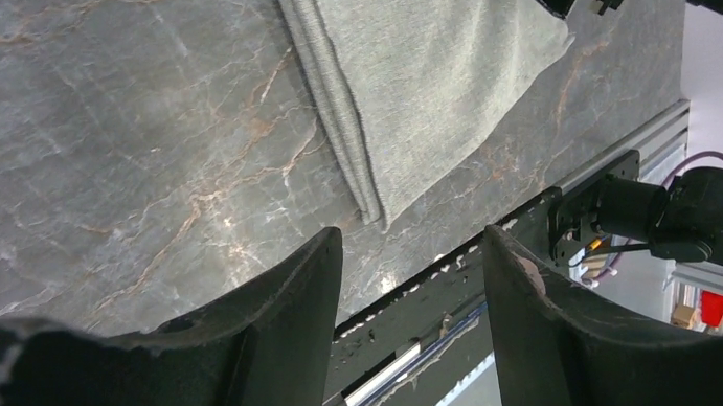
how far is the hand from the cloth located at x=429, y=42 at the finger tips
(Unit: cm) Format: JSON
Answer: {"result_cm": 18.6}
